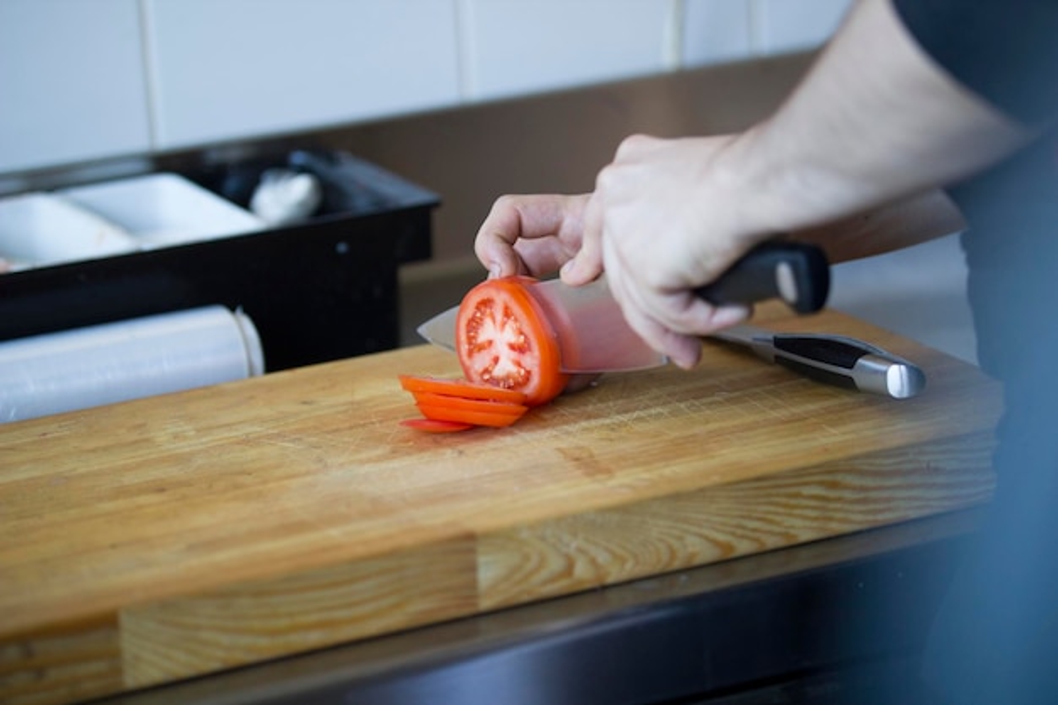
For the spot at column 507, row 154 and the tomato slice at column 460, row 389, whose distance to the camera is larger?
The spot at column 507, row 154
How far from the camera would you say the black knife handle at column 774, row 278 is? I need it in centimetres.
About 125.3cm
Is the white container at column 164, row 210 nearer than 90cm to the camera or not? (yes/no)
No
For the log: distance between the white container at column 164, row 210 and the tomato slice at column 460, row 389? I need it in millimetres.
About 585mm
